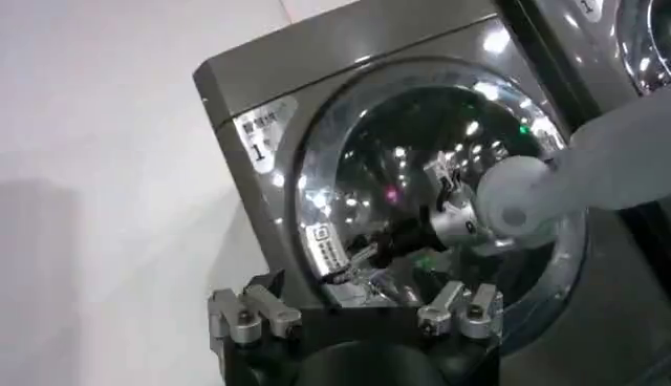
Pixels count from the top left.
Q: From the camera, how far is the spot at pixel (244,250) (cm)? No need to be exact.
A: 131cm, roughly.
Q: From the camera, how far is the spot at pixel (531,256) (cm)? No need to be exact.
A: 65cm, roughly.
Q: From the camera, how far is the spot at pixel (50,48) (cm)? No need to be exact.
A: 142cm, roughly.
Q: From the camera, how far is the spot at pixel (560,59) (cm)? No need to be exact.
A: 78cm, roughly.
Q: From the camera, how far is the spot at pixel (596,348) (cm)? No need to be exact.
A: 64cm, roughly.
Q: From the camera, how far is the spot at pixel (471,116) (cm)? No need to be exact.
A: 71cm, roughly.
